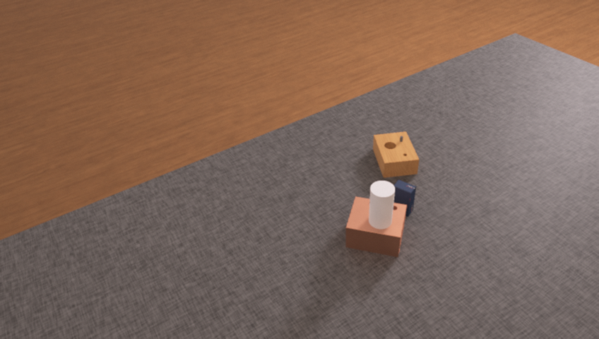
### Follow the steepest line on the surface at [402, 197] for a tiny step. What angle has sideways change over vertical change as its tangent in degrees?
about 0°

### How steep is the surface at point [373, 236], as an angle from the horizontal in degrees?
about 90°

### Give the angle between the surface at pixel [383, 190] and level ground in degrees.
about 0°

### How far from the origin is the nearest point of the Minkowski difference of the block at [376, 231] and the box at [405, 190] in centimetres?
about 1.8 centimetres

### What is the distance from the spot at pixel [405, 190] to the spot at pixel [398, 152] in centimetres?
about 12.3 centimetres

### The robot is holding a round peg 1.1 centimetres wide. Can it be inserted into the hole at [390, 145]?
yes

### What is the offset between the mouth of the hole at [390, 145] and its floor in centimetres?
about 1.4 centimetres

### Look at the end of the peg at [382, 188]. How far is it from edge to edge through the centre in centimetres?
about 3.4 centimetres

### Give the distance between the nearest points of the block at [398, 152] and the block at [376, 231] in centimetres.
about 10.4 centimetres

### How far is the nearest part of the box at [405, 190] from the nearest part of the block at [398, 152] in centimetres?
about 6.7 centimetres

